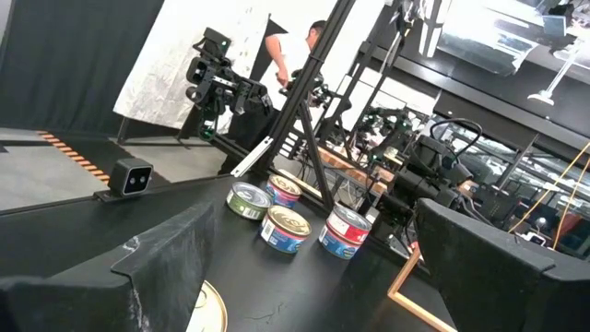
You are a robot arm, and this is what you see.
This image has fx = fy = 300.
### Next target the gold-lidded tin at [209, 313]: what gripper-frame move gets the fingertips there? Answer in a sentence.
In the end effector's own frame, reaching the gold-lidded tin at [209, 313] takes a move of 7.1 cm to the left, 12.3 cm down and 7.0 cm forward.

### how much to move the arm left or right and up or down so it lines up with the blue-and-red labelled round can at [286, 230]
Answer in a sentence.
In the plane perpendicular to the gripper's axis, the tool must move to align with the blue-and-red labelled round can at [286, 230] by 2.2 cm to the left and 22.5 cm down.

### i need the depth for the blue-and-red labelled round can at [286, 230]
Answer in a sentence.
Seen from the camera, the blue-and-red labelled round can at [286, 230] lies at a depth of 50.4 cm.

